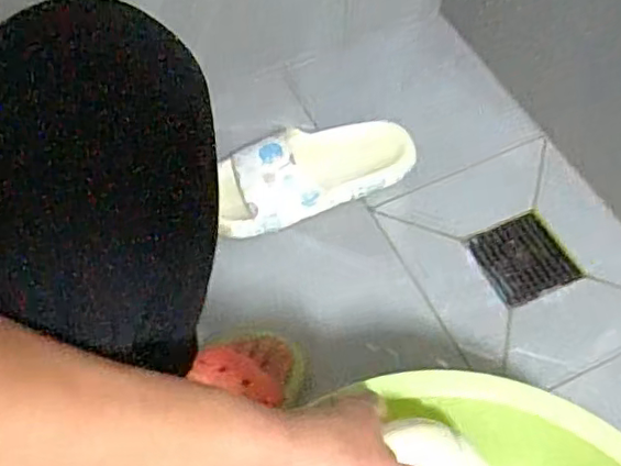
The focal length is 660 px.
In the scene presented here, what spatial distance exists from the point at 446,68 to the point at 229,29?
0.29 m

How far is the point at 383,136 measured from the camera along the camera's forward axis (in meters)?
0.80

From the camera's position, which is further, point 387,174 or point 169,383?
point 387,174

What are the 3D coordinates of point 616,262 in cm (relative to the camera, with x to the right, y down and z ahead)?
(34.4, 3.3, 76.7)

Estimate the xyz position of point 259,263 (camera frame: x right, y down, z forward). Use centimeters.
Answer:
(-5.7, 3.4, 74.5)

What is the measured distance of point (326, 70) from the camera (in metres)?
0.88

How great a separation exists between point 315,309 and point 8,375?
47.8 cm

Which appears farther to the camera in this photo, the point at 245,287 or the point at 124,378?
the point at 245,287

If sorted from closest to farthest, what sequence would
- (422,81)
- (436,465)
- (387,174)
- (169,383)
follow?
1. (169,383)
2. (436,465)
3. (387,174)
4. (422,81)

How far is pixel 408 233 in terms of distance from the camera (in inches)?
30.86

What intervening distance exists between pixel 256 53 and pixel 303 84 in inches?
2.91

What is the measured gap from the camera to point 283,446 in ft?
1.09

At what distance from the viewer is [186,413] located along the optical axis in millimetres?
314

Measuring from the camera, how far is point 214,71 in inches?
33.62

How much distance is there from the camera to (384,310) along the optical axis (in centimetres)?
73.3

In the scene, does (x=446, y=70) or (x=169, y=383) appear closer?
(x=169, y=383)

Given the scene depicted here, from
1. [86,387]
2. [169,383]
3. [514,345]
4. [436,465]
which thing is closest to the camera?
[86,387]

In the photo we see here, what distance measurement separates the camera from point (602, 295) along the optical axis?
2.446 feet

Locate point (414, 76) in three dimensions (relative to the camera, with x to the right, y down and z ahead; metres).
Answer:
(0.138, -0.207, 0.884)

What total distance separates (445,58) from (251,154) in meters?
0.32

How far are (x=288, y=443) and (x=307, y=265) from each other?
0.42 m

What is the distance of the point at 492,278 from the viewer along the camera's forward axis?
76.2 centimetres

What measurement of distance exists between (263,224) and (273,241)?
2.4 cm
